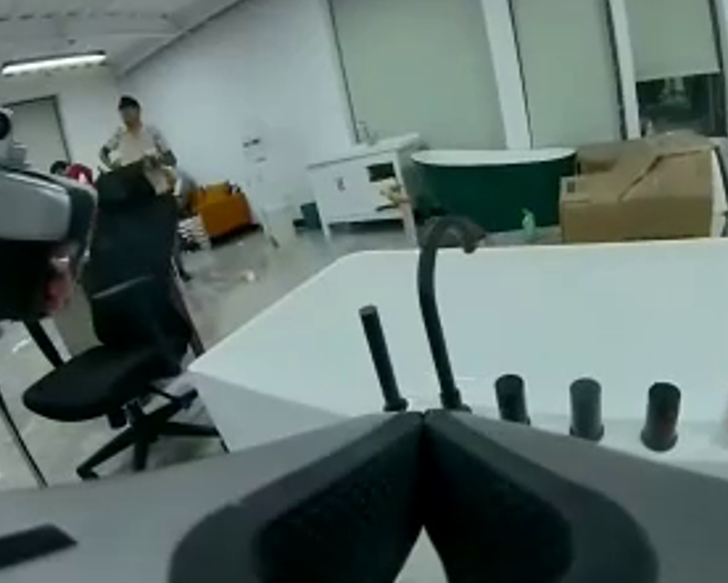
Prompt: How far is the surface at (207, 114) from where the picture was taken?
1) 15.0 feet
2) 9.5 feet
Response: 1) 15.0 feet

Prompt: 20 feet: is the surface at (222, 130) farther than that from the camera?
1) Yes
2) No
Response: 2) No

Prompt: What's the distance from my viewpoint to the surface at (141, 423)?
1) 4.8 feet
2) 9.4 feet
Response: 1) 4.8 feet

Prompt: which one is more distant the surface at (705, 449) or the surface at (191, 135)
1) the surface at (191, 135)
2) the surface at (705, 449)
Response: 1) the surface at (191, 135)

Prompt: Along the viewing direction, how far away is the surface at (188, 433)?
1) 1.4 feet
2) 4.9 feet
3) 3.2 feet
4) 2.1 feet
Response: 2) 4.9 feet

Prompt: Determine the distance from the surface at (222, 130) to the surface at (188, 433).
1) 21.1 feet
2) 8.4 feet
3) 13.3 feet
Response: 3) 13.3 feet

